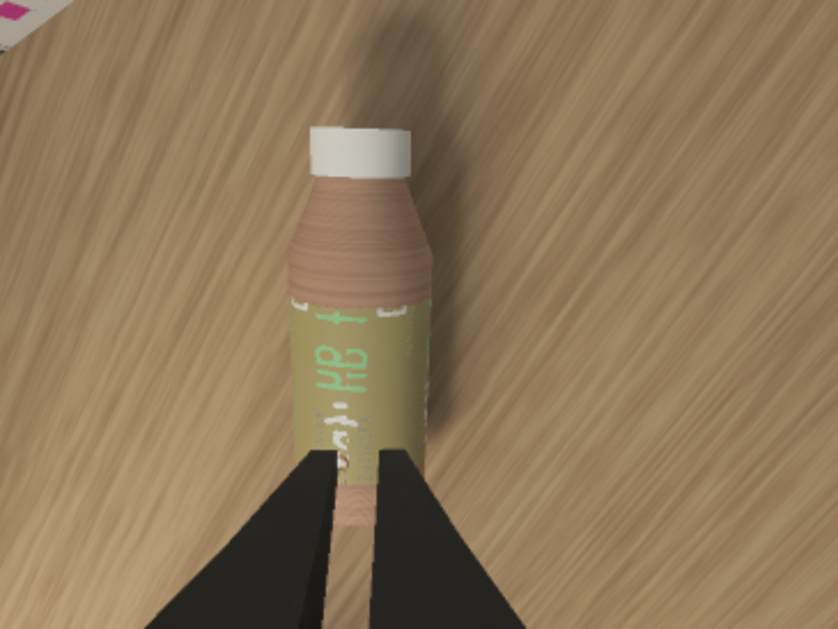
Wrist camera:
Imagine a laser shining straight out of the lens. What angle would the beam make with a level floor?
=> 75°
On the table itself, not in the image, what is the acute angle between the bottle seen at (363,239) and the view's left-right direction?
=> 88°
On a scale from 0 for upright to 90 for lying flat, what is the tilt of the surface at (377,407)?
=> 69°
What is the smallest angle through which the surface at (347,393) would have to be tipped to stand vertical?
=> 88°
